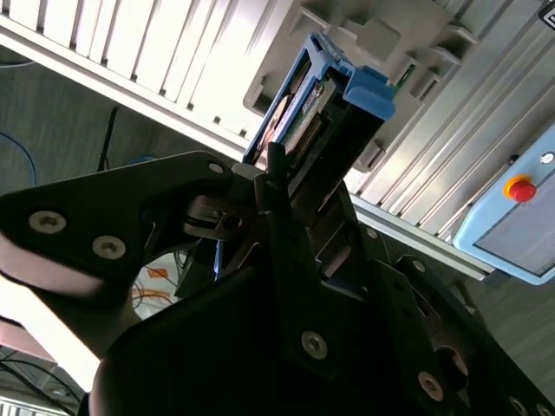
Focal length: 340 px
Input: What distance separates the disk seen at (323, 113) from the camera?
Output: 134 mm
Input: What's the range from the camera to the red button seen at (520, 187)?
Output: 450 mm
Input: Which is farther away in this picture, pixel (411, 179) or pixel (401, 320)?
Output: pixel (411, 179)
Input: What is the depth value of pixel (244, 145)?
Output: 490 mm
